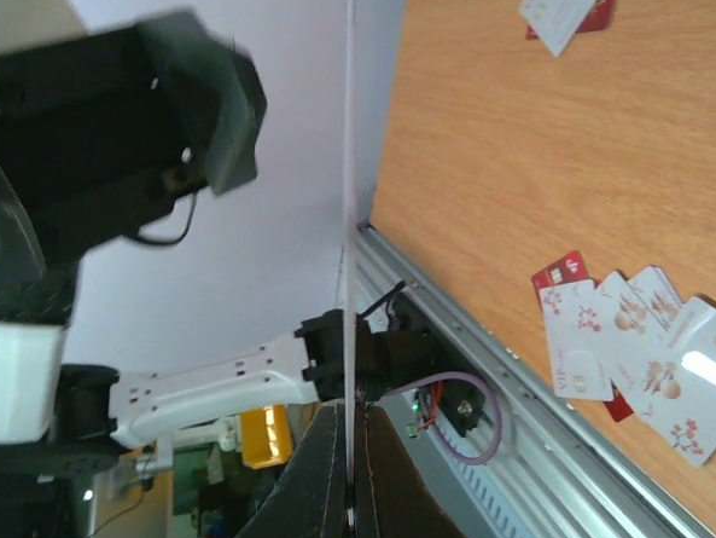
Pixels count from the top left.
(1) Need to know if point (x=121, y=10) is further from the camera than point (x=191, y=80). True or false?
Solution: True.
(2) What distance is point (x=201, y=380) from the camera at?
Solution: Looks like 0.457 meters.
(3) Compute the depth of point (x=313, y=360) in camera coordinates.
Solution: I'd estimate 0.462 meters.
